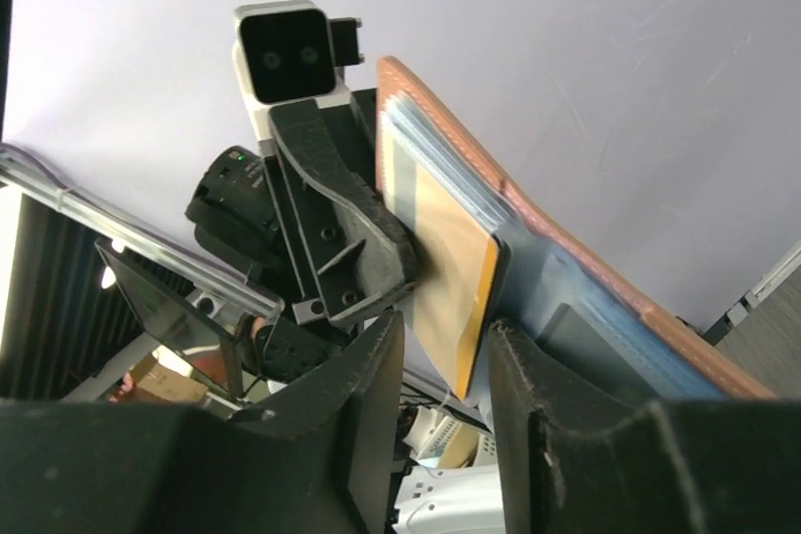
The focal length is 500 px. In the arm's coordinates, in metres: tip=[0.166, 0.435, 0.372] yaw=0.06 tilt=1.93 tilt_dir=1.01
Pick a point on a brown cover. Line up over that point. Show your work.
Brown cover: pixel (399, 82)
Going straight down, the gripper lands at: (449, 327)
Gap right in the picture ≈ 0.051 m, after correcting for the viewing angle (in raw pixels, the point is left of the landing spot)
Gap up in the picture ≈ -0.003 m
Picture right, in the arm's axes = (cos(yaw), sin(yaw)) = (cos(0.06), sin(0.06)) = (0.998, 0.060)
Picture up, in the arm's axes = (-sin(yaw), cos(yaw)) = (-0.060, 0.998)
Move = gap right × picture right + gap up × picture up = 0.051 × (0.998, 0.060) + (-0.003) × (-0.060, 0.998) = (0.051, 0.000) m
Target = tip + move = (0.166, 0.435) + (0.051, 0.000) = (0.217, 0.435) m
Distance to move = √(0.051² + 0.000²) = 0.051 m
Lined up before the move (within 0.02 m)? 0.051 ≥ 0.02, so no
